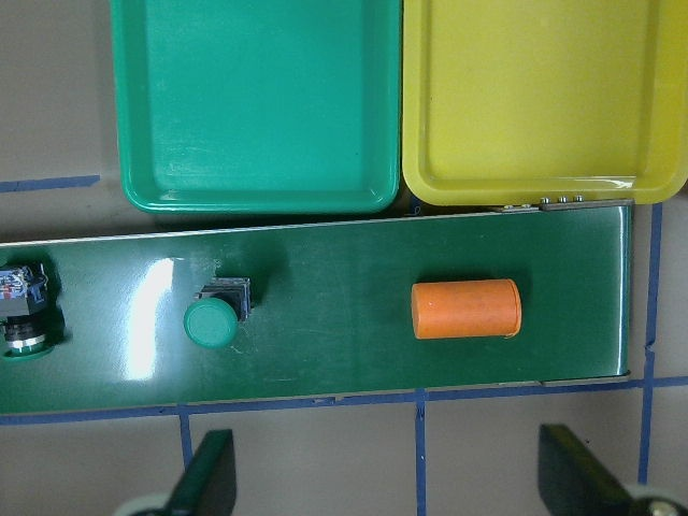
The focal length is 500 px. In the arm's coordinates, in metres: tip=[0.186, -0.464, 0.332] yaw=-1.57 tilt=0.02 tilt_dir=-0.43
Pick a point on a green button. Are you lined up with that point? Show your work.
Green button: at (211, 323)
Spot straight below the gripper: (359, 295)
Gap right in the image: about -0.107 m
Gap up in the image: about -0.005 m
Image right, in the arm's axes = (cos(yaw), sin(yaw)) = (cos(-1.57), sin(-1.57)) = (0.001, -1.000)
Image up, in the arm's axes = (-sin(yaw), cos(yaw)) = (1.000, 0.001)
Move = gap right * image right + gap up * image up = -0.107 * (0.001, -1.000) + (-0.005) * (1.000, 0.001) = (-0.005, 0.107) m
Goal = tip + move = (0.186, -0.464) + (-0.005, 0.107) = (0.181, -0.357) m
Distance to move = sqrt((-0.005)^2 + 0.107^2) = 0.107 m
Lined up (within 0.02 m)? 0.107 >= 0.02, so no
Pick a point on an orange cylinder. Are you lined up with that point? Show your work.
Orange cylinder: at (453, 309)
Spot straight below the gripper: (359, 295)
Gap right in the image: about 0.075 m
Gap up in the image: about -0.008 m
Image right, in the arm's axes = (cos(yaw), sin(yaw)) = (cos(-1.57), sin(-1.57)) = (0.001, -1.000)
Image up, in the arm's axes = (-sin(yaw), cos(yaw)) = (1.000, 0.001)
Move = gap right * image right + gap up * image up = 0.075 * (0.001, -1.000) + (-0.008) * (1.000, 0.001) = (-0.008, -0.075) m
Goal = tip + move = (0.186, -0.464) + (-0.008, -0.075) = (0.178, -0.539) m
Distance to move = sqrt((-0.008)^2 + (-0.075)^2) = 0.075 m
Lined up (within 0.02 m)? 0.075 >= 0.02, so no
